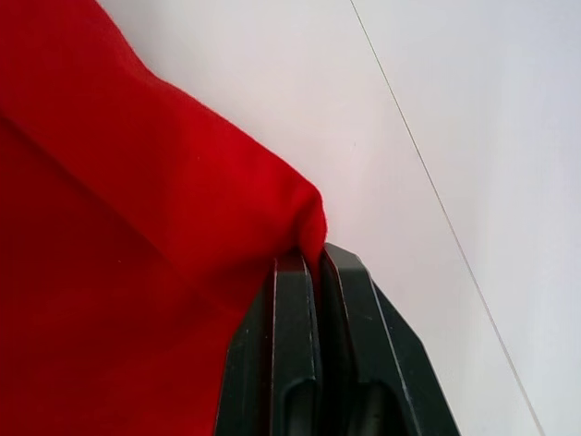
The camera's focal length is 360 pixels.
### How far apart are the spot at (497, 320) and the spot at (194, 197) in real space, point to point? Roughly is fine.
15 centimeters.

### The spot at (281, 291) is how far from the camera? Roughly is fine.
7 centimeters.

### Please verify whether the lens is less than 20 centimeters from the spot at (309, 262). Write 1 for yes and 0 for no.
1

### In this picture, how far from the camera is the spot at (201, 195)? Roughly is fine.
9 centimeters.

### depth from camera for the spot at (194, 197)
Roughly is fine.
9 centimeters.

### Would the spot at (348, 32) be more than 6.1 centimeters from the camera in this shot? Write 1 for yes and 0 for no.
1

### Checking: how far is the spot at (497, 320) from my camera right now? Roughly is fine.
17 centimeters.

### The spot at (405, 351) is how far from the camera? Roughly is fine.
6 centimeters.

